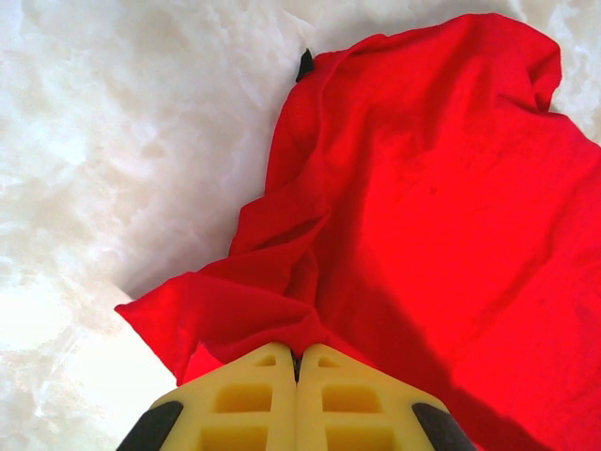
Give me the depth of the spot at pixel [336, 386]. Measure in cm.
It's about 7.2 centimeters away.

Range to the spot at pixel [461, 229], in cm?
Maybe 28.9 centimeters.

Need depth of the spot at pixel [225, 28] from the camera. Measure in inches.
Somewhere near 9.1 inches.

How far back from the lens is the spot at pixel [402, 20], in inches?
The camera is 10.6 inches from the spot at pixel [402, 20].

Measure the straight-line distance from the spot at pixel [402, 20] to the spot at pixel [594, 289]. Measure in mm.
299 millimeters

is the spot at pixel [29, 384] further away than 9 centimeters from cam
Yes

